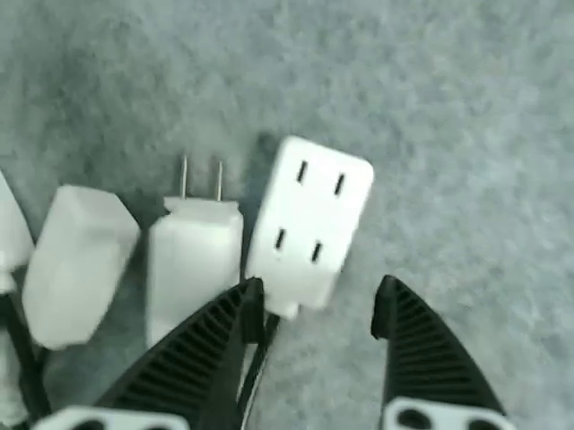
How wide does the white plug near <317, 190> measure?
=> 1.2 in
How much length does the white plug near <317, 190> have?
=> 2.3 in
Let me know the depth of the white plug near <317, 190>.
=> 4.9 in
